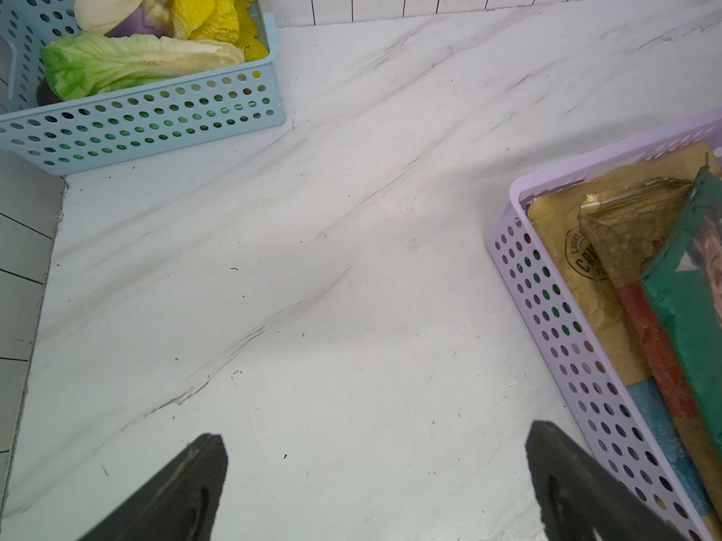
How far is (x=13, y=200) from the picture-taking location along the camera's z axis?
0.925 feet

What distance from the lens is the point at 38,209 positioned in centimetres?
30.1

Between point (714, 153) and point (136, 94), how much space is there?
0.52 meters

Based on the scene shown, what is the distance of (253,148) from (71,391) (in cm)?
28.1

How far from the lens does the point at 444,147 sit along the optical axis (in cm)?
35.6

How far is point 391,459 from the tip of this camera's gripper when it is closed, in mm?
192

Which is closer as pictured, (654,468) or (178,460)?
(178,460)

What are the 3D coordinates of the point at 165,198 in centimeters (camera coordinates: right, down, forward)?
(-21.1, -7.3, 32.2)

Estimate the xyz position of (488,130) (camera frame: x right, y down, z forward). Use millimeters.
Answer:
(152, -156, 366)

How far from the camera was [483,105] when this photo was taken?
1.241 feet

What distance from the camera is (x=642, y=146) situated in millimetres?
255

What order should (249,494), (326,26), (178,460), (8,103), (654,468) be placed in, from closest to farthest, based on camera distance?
1. (178,460)
2. (654,468)
3. (249,494)
4. (8,103)
5. (326,26)

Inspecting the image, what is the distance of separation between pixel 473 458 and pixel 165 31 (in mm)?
491

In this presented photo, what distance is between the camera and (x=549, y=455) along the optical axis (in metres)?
0.08

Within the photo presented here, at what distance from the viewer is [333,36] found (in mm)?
406

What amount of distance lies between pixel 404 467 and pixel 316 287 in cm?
16.7

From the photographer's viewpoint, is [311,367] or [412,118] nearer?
[311,367]

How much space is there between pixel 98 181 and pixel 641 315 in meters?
0.50

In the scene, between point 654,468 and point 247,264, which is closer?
point 654,468

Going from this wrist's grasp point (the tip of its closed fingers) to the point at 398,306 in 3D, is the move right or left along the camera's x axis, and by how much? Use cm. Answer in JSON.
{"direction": "right", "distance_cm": 3.9}

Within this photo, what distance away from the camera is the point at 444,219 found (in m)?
0.33

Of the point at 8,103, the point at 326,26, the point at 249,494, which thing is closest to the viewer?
the point at 249,494

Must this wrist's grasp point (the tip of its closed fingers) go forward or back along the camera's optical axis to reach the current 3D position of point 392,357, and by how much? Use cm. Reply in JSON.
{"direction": "forward", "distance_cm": 18.7}

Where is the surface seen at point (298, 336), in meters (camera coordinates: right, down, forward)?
(-0.059, 0.059, 0.284)

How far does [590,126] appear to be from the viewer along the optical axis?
37.6 cm

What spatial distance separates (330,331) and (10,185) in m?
0.33

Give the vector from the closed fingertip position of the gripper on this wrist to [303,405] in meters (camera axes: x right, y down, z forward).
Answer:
(-0.049, 0.062, 0.171)
